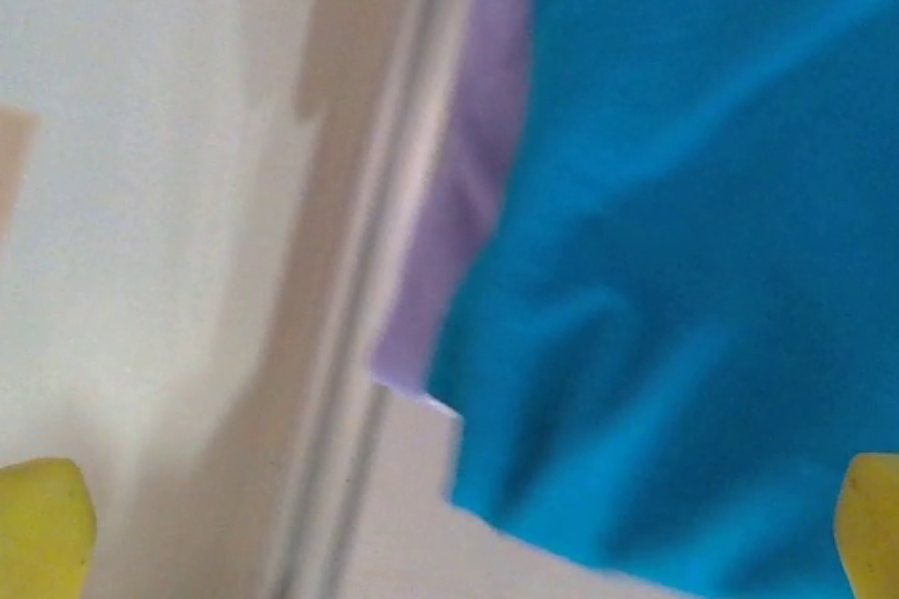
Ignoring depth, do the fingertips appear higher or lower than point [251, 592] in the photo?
higher
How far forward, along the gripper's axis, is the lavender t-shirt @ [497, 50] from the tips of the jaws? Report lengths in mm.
about 160 millimetres
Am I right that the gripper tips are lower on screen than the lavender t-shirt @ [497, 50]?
yes
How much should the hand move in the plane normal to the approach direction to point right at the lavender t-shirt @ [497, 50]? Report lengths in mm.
right by 12 millimetres; up by 19 millimetres
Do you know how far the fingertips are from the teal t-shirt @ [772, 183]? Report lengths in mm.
about 123 millimetres
